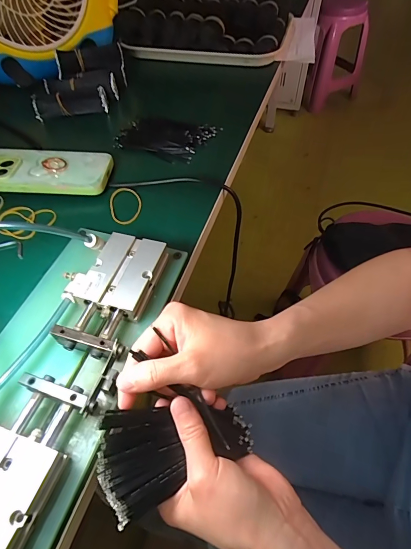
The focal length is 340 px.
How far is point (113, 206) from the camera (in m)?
0.380
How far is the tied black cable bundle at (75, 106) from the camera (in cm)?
50.4
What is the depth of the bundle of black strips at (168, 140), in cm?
45.6
